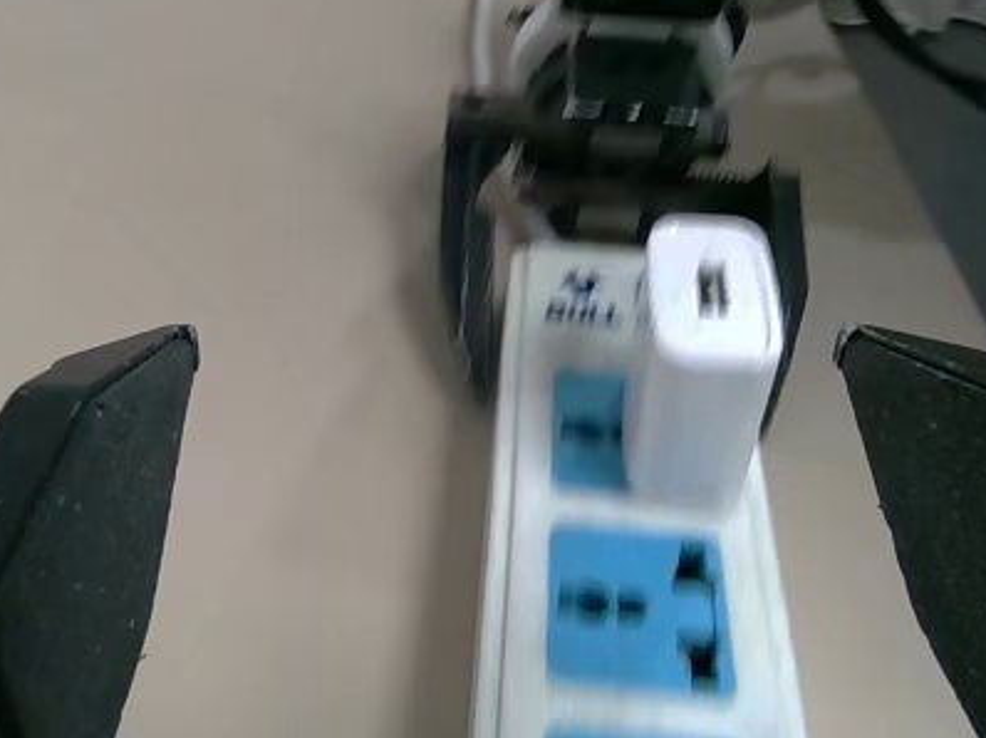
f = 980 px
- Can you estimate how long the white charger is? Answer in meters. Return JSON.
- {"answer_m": 0.057}
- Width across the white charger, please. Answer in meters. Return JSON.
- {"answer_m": 0.024}
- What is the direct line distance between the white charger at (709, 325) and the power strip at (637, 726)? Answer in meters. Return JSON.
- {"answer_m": 0.070}
